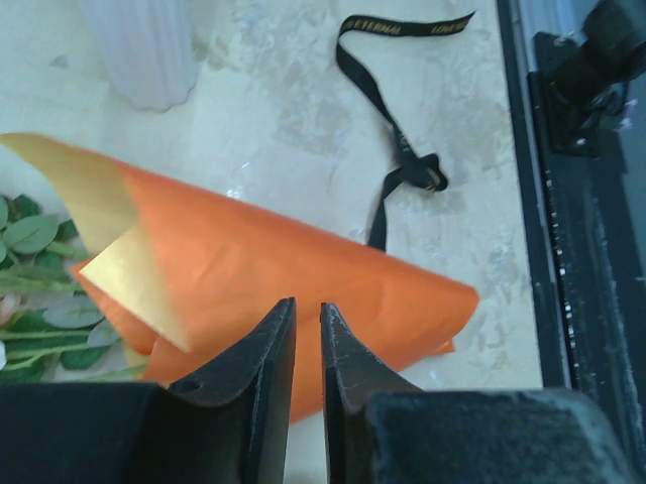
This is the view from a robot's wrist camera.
How far from the camera would you say the orange paper located at <333, 272> is?
Options: 193mm | 292mm
Answer: 292mm
Guess how far point <406, 73> is from the lens.
Options: 187mm | 304mm | 494mm | 115mm
Answer: 494mm
Of the two, point <531, 133> and point <620, 75>, which one is farther back?
Options: point <620, 75> | point <531, 133>
Answer: point <531, 133>
